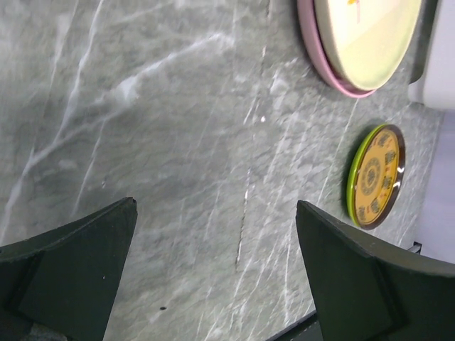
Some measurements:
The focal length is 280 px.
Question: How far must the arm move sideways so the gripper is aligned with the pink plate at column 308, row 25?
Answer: 7.1 cm right

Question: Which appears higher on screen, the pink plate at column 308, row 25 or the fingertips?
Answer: the pink plate at column 308, row 25

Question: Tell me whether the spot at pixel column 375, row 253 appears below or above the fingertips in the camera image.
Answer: below

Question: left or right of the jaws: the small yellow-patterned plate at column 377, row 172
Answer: right

